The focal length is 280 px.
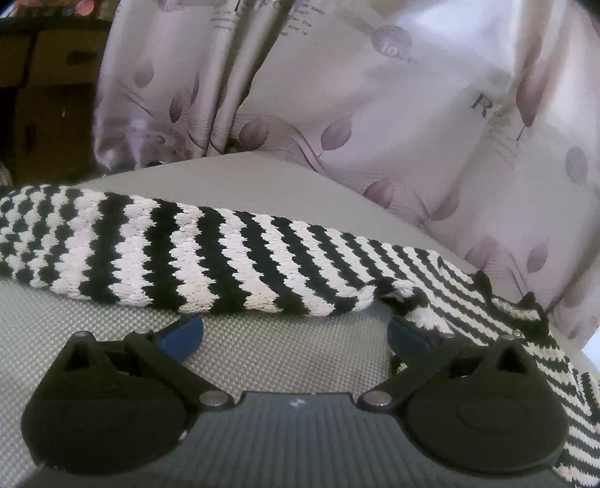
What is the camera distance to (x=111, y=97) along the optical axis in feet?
1.760

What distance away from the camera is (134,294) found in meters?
0.148

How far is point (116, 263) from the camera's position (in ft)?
0.531

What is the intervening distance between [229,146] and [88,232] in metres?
0.474

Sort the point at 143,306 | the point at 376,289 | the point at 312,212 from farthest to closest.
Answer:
the point at 312,212 → the point at 376,289 → the point at 143,306

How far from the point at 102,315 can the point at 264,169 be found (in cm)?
36.6

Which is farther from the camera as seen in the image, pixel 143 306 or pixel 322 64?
pixel 322 64

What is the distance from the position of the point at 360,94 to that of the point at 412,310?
1.409ft

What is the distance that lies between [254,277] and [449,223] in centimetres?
48.4

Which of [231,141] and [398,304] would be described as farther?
[231,141]

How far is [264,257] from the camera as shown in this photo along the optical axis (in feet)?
0.770

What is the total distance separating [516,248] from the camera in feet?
1.622

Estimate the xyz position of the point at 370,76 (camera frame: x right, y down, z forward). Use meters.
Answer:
(0.145, -0.335, 0.454)

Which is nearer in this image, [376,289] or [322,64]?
[376,289]

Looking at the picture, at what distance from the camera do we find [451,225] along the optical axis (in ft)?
1.724

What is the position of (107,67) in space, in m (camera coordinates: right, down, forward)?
(-0.469, -0.454, 0.469)

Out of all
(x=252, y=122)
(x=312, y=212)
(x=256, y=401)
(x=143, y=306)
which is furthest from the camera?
(x=252, y=122)

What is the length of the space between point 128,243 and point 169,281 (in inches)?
1.95

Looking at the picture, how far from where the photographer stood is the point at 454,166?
0.479 m

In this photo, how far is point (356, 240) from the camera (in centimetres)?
34.2

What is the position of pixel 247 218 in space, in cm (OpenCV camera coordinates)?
(-4.6, -3.0, 26.8)

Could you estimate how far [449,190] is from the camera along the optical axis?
1.646 ft

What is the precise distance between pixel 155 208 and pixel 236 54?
18.36 inches
